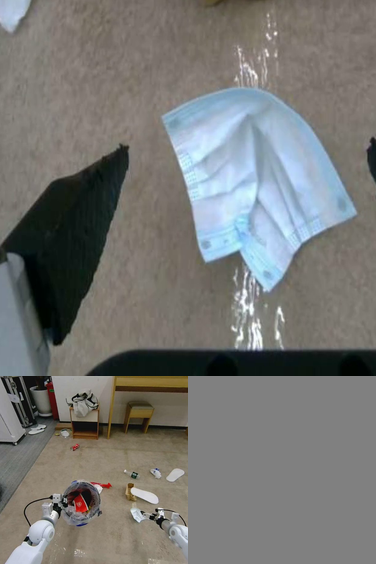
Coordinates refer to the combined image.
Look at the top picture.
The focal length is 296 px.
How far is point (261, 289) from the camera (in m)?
0.225
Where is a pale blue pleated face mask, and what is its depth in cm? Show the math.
Pixel: (255, 183)
Edge pixels: (192, 215), (323, 146)
Apparent span = sqrt((323 - 192)^2 + (215 - 146)^2) = 148 px
Real span: about 10.2 cm
Distance = focal length * real span / apparent span = 296 * 10.2 / 148 = 20.4 cm
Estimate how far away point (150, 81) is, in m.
0.302
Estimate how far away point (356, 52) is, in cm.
24.5
